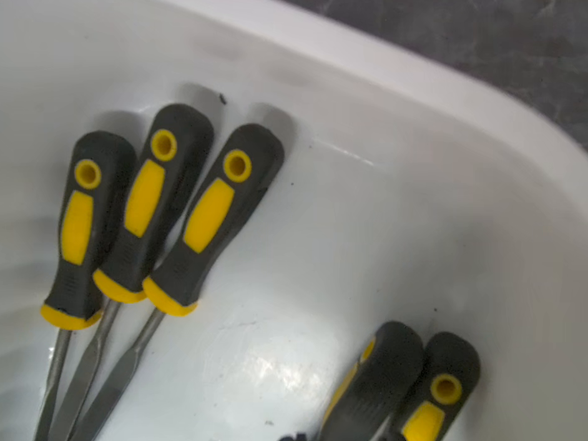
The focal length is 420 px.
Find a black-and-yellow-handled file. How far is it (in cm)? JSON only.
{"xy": [372, 390], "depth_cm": 11.8}
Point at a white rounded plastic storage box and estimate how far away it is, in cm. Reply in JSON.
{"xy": [438, 215], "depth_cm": 12.3}
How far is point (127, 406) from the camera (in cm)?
14.9
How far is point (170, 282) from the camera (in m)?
0.128
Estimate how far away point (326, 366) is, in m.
0.136
